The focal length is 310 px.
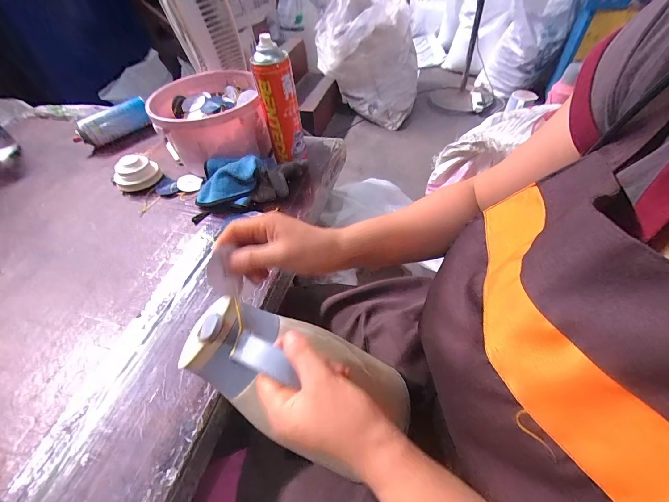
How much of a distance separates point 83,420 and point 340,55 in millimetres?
1573

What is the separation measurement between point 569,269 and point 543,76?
2.15 metres

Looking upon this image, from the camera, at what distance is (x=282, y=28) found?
5.604ft

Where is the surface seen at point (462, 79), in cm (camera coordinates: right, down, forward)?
(76.8, -102.7, 183.1)

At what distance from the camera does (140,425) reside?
13.48 inches

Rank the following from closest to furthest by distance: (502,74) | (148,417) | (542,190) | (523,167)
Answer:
(542,190) < (523,167) < (148,417) < (502,74)

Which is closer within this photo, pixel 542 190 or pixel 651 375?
pixel 651 375

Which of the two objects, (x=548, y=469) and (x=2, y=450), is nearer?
(x=548, y=469)

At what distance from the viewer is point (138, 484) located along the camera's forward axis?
0.31 meters

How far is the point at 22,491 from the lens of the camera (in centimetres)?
30.9

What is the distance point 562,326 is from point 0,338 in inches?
25.48

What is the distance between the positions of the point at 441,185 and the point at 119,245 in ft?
2.19

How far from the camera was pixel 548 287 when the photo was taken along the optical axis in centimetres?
15.9

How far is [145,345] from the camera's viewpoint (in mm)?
405

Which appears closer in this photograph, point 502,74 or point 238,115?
point 238,115

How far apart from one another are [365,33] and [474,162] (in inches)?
43.96

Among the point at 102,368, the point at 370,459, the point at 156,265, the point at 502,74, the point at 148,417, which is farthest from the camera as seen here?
the point at 502,74

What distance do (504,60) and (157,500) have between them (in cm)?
214.5

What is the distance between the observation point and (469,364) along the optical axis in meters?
0.21

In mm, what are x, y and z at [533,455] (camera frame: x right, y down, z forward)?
(114, 116, 174)

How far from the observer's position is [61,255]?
516mm

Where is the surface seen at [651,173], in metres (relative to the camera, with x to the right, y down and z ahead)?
(0.193, -0.047, 0.187)

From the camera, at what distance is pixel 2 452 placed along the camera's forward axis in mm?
332
